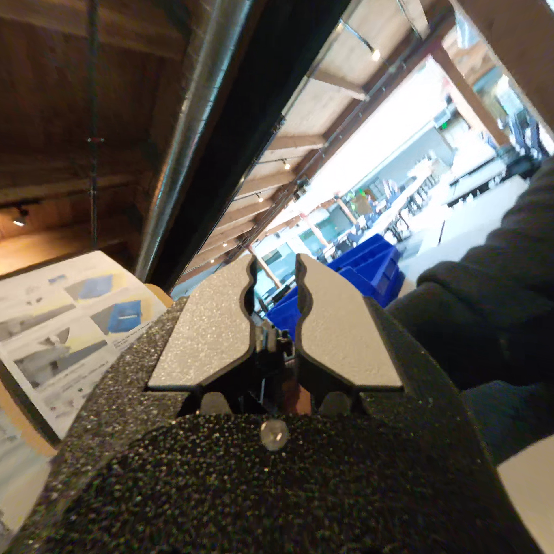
### Of the two, the printed instruction sheet at <63, 317> and the dark sleeve at <485, 314>, which one is farther back?
printed instruction sheet

### What's the z-distance of the spot at pixel <412, 36> from the camera in metres?
4.30

### depth from camera for the spot at pixel <266, 542>
Give it in metres.
0.04

### Looking at this photo, what's the depth of the spot at pixel <471, 123> in metres?
4.51

### What's the depth of the spot at pixel <442, 378> in this frame in metres?
0.07

### How far is the spot at pixel <491, 67> from where the picture was taken in metres?
4.18

